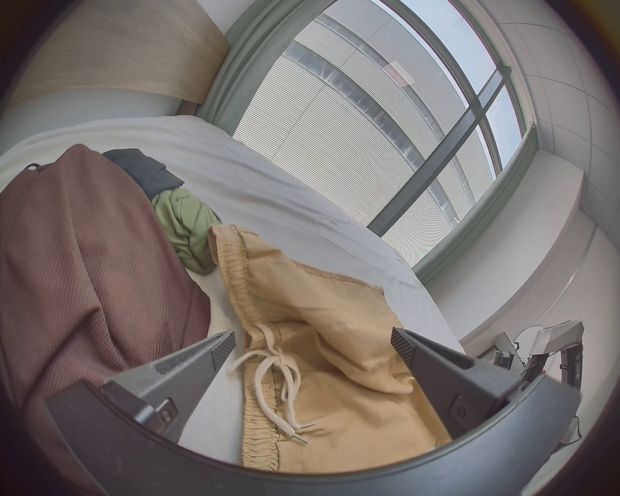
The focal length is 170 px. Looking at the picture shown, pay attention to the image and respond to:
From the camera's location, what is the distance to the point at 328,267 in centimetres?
39.1

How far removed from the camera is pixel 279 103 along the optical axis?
0.84 metres

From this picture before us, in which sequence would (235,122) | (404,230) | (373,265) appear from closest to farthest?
(373,265)
(235,122)
(404,230)

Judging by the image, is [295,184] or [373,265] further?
[295,184]

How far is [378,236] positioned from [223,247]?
1.41 meters

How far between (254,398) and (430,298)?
1299 mm

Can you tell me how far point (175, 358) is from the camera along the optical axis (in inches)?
1.79

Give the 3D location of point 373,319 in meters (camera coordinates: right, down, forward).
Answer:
(0.145, 0.162, 0.347)

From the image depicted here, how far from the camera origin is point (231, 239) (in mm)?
166

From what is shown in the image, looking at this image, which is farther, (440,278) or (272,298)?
(440,278)

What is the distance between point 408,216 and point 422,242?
16.26 inches

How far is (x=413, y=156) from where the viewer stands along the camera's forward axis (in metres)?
1.14

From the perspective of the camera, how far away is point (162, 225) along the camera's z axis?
153 millimetres

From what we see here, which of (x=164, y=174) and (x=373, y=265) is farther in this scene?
(x=373, y=265)

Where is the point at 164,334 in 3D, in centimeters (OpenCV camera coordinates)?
(-11.8, 7.0, 9.9)

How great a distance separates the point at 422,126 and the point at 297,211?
53.88 inches

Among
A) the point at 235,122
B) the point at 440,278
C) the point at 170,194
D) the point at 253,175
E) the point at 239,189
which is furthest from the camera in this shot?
the point at 440,278

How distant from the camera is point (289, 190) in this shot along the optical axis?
2.169 ft

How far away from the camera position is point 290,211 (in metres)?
0.49

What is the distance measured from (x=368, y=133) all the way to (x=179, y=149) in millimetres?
1174

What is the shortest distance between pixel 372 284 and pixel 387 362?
294mm

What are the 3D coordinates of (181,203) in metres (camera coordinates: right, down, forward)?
(-0.165, -0.058, 0.179)

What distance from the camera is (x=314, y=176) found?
116.6cm
